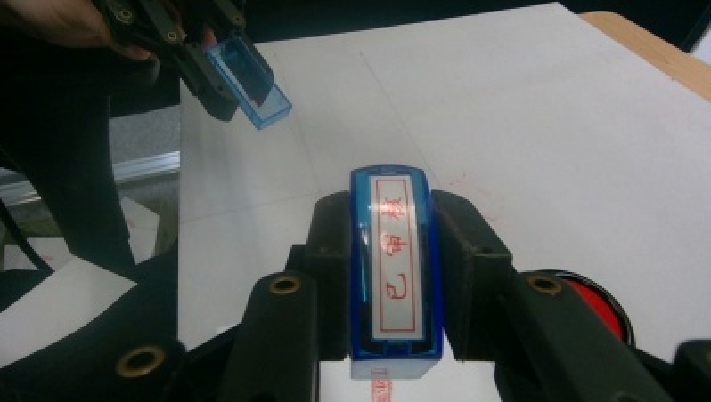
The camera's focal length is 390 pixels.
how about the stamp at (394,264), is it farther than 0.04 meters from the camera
Yes

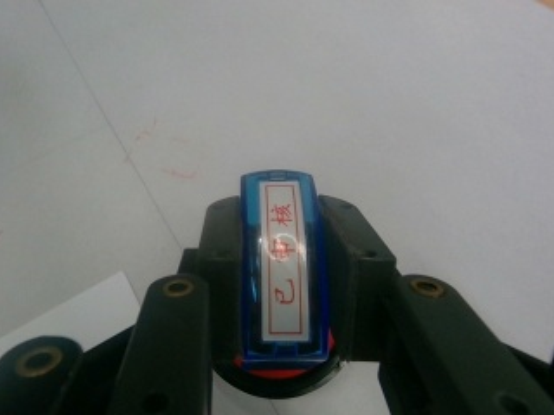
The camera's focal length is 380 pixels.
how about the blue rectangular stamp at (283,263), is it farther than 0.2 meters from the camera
No

